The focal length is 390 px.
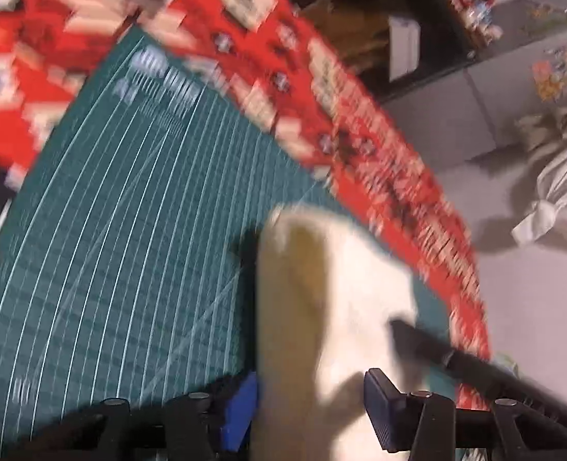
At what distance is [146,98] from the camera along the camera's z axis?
0.184 m

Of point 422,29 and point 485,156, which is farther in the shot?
point 485,156

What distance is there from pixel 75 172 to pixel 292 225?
0.338 feet

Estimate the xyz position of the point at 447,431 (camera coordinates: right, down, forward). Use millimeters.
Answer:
(36, 44, 71)

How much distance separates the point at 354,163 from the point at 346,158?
0.049ft

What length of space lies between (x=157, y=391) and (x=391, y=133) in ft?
1.616

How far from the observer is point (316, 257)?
170mm

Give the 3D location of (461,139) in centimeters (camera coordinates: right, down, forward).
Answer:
(85.3, -46.9, 170.8)

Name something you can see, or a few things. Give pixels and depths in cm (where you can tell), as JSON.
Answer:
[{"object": "green cutting mat", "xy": [107, 249], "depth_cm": 14.1}, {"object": "small white cloth", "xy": [356, 290]}]

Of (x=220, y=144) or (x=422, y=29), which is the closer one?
(x=220, y=144)

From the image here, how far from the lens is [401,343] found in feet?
0.643

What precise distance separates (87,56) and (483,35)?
67.50 inches

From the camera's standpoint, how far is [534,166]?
155.8 cm

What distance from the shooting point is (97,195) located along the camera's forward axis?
0.145m

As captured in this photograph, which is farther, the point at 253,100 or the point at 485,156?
the point at 485,156

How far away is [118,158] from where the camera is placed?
0.523 ft

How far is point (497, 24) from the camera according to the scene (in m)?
1.448

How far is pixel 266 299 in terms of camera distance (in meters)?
0.179
